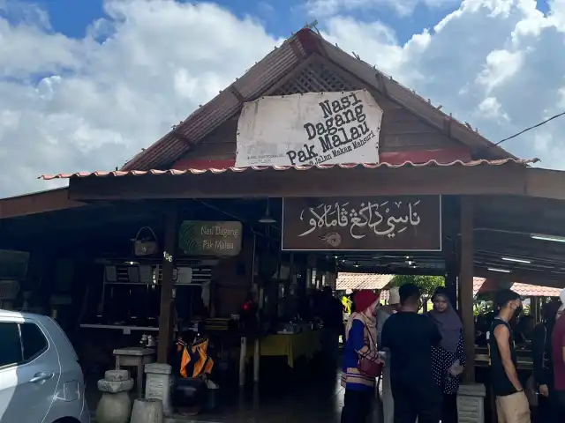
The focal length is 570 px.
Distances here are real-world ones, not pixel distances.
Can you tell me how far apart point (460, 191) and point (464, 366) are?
6.59 feet

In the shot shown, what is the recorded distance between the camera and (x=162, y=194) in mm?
7023

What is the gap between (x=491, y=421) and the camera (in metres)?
7.29

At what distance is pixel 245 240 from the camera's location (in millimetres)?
11852

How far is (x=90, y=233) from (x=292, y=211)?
661cm

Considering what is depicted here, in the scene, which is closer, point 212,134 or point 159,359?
point 159,359

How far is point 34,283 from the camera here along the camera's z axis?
486 inches

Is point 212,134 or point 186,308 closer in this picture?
point 212,134

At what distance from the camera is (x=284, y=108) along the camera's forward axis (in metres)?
8.98

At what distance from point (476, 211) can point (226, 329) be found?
5.56m

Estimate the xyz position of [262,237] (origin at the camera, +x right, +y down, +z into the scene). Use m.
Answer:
(-0.43, 0.56, 12.34)

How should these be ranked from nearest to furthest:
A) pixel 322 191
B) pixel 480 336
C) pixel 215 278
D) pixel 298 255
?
pixel 322 191
pixel 480 336
pixel 215 278
pixel 298 255

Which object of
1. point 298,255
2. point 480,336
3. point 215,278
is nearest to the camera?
point 480,336

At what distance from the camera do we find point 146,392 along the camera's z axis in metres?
7.61

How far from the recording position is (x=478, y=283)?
25016 millimetres

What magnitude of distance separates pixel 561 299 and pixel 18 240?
10299 mm

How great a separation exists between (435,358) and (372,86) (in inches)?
166

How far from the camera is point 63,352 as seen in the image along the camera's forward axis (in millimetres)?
5273

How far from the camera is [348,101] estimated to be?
8789 mm

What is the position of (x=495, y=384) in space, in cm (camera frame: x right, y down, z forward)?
(221, 180, 595)

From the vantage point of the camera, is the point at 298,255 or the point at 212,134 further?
the point at 298,255

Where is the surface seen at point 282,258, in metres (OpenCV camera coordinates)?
(-0.01, 1.14, 13.81)

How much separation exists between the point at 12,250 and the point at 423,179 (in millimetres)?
9273
